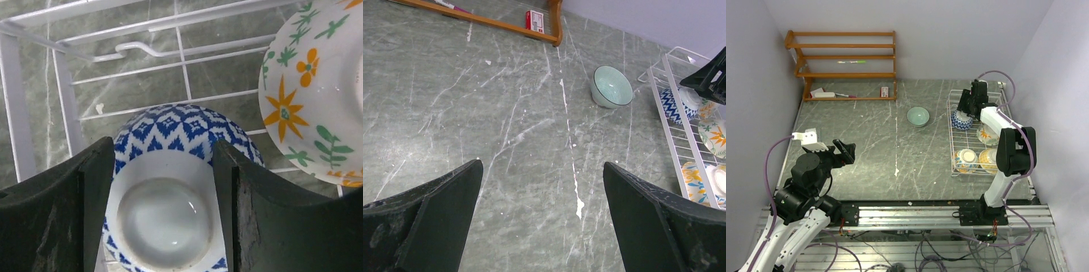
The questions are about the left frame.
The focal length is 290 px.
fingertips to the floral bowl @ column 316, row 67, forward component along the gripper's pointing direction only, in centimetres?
2.4cm
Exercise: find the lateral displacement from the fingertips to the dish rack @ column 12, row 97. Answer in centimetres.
8.1cm to the left
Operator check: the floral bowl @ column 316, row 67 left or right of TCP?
right
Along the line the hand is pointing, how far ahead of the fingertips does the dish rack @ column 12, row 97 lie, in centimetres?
1.7cm
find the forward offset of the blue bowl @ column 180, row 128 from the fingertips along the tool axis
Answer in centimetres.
0.9cm
